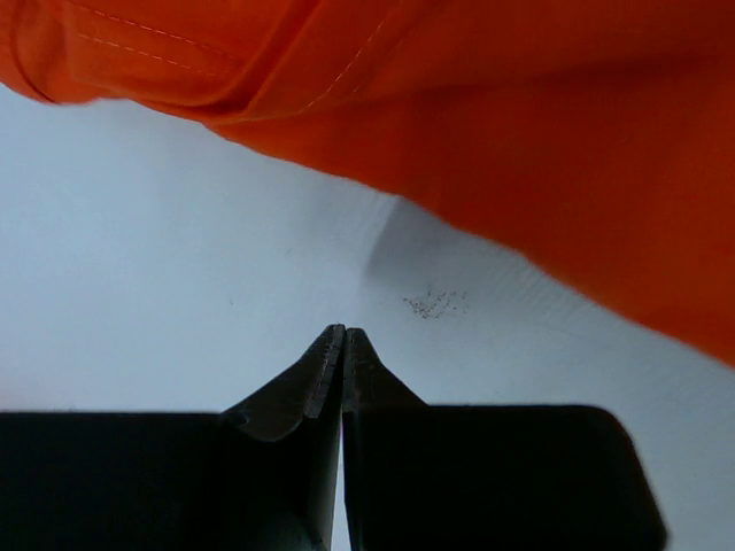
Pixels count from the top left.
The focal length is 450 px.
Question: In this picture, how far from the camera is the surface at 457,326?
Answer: Approx. 16.7 cm

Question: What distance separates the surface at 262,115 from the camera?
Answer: Approx. 13.7 cm

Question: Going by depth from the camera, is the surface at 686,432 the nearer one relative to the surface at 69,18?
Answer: No

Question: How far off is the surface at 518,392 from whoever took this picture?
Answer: Approx. 17.5 cm

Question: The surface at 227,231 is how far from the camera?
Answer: Approx. 17.7 cm

